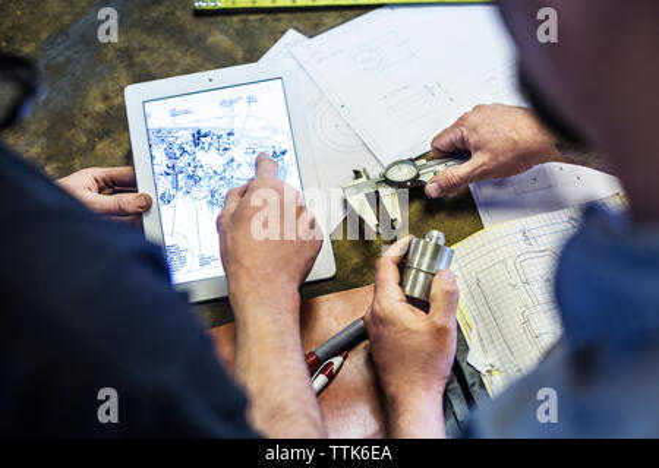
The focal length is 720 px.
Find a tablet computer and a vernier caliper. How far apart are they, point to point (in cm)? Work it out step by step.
Tablet computer: at (216, 160), depth: about 73.8 cm
Vernier caliper: at (391, 186), depth: about 74.7 cm
Difference across the image: about 18.2 cm
Depth difference = 74.7 - 73.8 = 0.9 cm
Straight-line distance = sqrt(difference across the image^2 + depth difference^2) = sqrt(18.2^2 + 0.9^2) = 18.2 cm
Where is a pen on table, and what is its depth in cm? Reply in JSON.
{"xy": [337, 345], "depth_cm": 69.4}
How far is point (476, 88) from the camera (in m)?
0.808
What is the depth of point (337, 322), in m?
0.712
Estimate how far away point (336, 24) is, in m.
0.847
